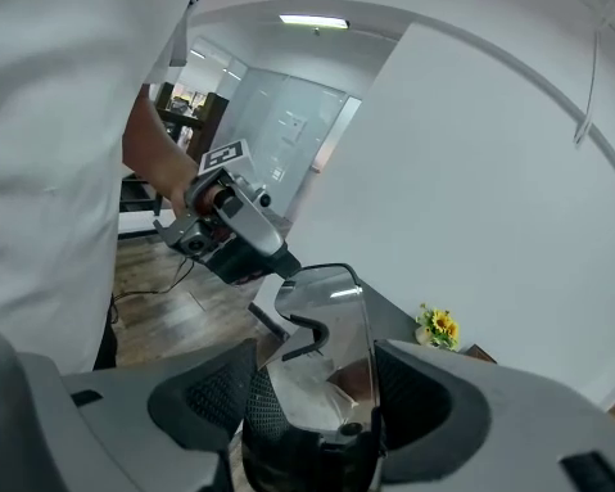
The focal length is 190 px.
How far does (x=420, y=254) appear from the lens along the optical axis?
32.92 inches

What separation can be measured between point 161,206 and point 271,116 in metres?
2.695

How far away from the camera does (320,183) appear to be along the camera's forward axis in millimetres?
1007

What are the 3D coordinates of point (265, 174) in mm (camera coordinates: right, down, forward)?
(-787, -1328, 3437)

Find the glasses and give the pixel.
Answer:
[322,351]

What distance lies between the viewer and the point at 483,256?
69.6cm

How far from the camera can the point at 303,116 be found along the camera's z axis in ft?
9.623

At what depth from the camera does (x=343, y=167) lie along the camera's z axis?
0.936 metres

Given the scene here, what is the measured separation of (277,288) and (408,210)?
2.939 ft

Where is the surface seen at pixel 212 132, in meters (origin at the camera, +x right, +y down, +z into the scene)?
(-0.840, -0.991, 1.478)

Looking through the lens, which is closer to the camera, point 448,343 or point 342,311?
point 342,311

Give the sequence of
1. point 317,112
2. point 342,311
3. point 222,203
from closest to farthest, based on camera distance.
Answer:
1. point 342,311
2. point 222,203
3. point 317,112

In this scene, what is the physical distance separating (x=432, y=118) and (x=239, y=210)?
3.236 ft

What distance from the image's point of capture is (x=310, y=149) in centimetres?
300.9

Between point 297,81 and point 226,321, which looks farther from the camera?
point 297,81

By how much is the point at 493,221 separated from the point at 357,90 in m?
2.889

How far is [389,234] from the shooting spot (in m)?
0.890

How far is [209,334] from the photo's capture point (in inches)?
43.25
